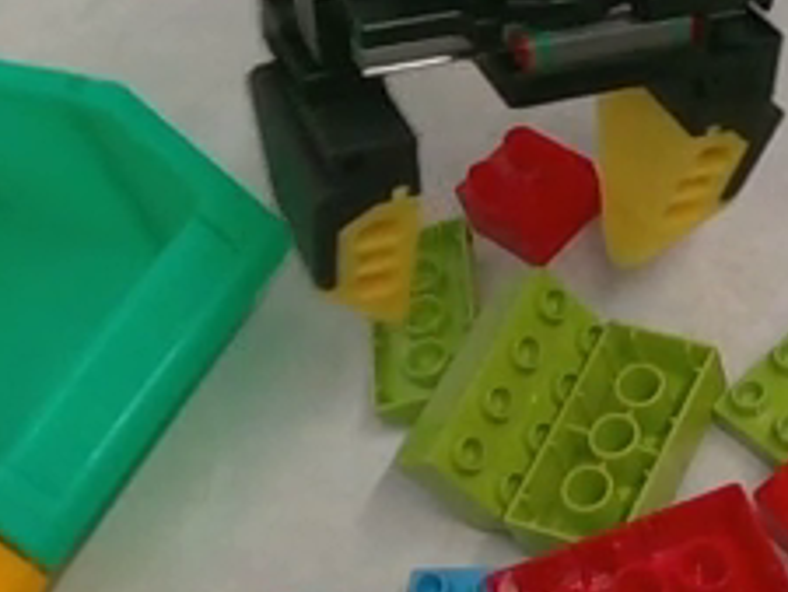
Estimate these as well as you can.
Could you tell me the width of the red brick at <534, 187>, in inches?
1.4 in.

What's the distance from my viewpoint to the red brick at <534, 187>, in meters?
0.410 m.

